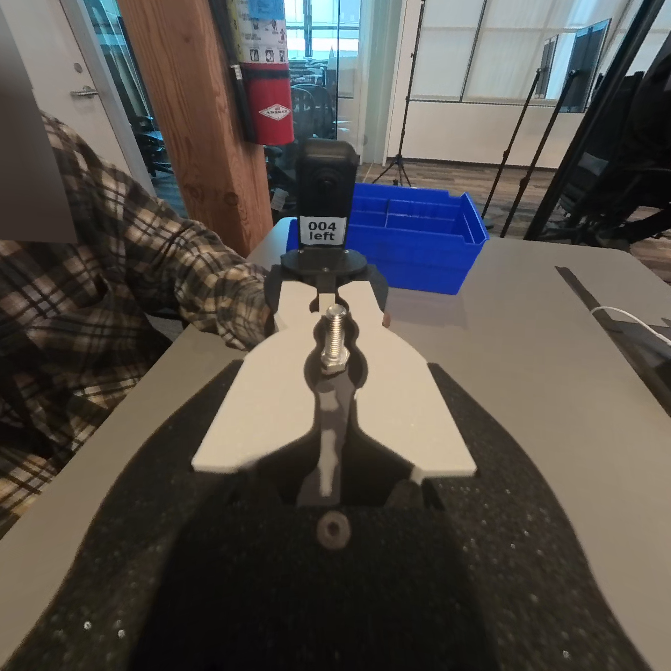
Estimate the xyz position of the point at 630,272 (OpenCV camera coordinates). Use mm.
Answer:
(557, -118, 531)

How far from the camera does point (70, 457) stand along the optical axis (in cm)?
28.2

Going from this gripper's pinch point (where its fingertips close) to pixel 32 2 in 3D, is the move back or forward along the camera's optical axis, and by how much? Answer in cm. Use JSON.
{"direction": "forward", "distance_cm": 114.7}

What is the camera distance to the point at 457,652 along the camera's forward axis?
0.037 metres

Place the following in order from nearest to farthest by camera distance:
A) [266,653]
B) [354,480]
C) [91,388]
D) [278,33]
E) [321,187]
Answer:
[266,653]
[321,187]
[354,480]
[91,388]
[278,33]

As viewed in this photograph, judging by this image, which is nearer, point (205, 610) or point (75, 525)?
point (205, 610)

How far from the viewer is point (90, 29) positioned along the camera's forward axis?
4.920 feet

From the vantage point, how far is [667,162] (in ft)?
5.264

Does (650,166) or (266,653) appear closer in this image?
(266,653)

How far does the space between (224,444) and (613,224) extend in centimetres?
276.8

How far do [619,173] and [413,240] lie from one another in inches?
83.87

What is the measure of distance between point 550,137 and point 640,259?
8.688 ft

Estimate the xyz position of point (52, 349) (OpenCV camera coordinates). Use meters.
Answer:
(-0.278, 0.014, 0.277)

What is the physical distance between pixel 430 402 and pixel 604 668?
0.050 m

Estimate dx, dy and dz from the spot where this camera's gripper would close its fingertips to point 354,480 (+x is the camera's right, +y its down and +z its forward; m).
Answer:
(0.017, 0.137, 0.104)

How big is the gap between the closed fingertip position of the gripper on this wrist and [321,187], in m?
0.124

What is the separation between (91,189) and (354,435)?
0.424 m

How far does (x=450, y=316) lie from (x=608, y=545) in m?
0.281

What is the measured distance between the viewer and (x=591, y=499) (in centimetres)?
24.2

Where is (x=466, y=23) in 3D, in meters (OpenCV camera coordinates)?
(1.568, -3.730, 3.363)

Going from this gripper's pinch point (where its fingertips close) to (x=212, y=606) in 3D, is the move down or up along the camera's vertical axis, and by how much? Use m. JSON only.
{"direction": "down", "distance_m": 0.048}

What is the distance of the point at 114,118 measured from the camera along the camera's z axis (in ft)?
5.621

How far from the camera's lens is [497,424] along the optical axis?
0.243ft

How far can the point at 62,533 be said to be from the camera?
8.46 inches

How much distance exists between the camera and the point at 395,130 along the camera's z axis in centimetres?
400.7

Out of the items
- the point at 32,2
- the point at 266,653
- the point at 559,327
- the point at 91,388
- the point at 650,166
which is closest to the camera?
the point at 266,653

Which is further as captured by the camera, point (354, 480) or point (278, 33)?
point (278, 33)
